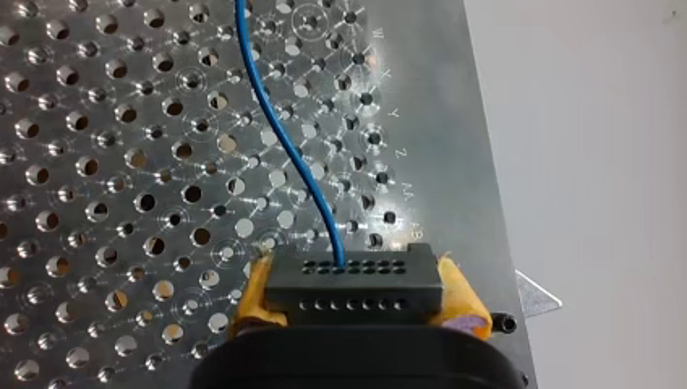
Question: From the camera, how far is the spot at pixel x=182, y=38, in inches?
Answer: about 8.8 in

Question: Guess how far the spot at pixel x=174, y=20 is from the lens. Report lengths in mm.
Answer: about 223 mm

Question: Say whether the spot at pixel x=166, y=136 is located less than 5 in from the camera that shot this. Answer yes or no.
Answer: no

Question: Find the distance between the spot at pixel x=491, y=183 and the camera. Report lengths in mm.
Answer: about 256 mm

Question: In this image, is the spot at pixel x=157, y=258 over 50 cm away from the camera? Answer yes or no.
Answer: no

